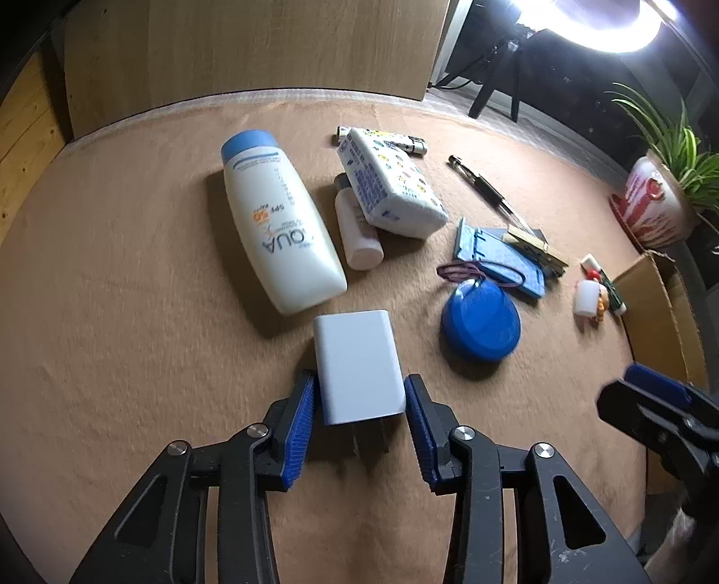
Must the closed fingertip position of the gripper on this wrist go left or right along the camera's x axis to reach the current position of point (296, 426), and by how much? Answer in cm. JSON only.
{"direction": "left", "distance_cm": 2.1}

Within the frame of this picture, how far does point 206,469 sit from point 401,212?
144 millimetres

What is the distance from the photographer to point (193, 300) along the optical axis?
132 millimetres

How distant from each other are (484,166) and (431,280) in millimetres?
174

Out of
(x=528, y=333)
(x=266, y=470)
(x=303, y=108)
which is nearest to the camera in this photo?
(x=266, y=470)

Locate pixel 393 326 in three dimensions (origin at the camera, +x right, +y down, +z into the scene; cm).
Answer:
(1.7, 1.1, 14.7)

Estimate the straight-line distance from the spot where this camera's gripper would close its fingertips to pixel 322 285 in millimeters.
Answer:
48

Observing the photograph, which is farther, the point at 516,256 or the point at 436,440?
the point at 516,256

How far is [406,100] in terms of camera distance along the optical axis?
0.297 m

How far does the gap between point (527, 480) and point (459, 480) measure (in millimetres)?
23

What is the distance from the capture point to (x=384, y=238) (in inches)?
6.78

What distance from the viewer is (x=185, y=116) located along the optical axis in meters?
0.210

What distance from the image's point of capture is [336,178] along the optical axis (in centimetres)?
17.4

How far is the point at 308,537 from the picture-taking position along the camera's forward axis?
9.3 cm

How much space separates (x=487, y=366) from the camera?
147mm

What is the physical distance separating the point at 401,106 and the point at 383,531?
40.5 cm

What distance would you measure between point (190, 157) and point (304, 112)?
12.5 centimetres

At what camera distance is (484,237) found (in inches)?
7.24

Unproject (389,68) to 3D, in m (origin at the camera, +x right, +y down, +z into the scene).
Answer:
(0.036, -0.309, 0.260)

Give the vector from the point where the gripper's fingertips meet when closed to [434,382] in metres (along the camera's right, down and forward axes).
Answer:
(0.038, 0.006, 0.007)

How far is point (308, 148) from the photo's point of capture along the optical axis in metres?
0.202

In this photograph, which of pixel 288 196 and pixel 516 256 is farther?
pixel 516 256

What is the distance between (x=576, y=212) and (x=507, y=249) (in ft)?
0.645

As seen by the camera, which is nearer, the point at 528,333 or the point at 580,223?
the point at 528,333

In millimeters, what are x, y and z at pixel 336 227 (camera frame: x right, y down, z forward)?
(-16, -49, 169)

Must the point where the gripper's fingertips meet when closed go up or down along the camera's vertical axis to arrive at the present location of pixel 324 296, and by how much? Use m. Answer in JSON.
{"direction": "up", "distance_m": 0.039}

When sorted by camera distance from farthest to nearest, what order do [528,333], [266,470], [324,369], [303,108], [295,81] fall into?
[295,81]
[303,108]
[528,333]
[324,369]
[266,470]
